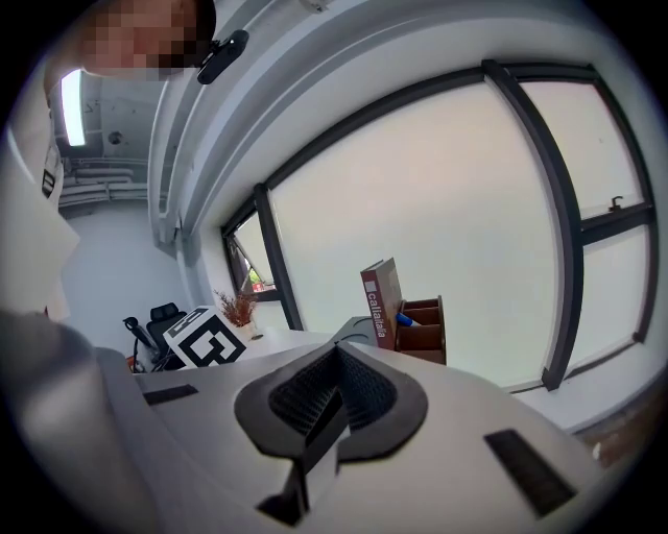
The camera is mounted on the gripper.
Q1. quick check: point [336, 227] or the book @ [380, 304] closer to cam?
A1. The book @ [380, 304].

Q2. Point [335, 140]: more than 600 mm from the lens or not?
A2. Yes.

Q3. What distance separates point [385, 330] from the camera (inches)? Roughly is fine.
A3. 11 in.

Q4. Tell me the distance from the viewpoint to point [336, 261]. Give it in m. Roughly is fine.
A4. 0.95 m.

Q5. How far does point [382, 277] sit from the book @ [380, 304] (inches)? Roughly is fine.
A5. 2 in.

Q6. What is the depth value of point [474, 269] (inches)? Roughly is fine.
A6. 22 in.

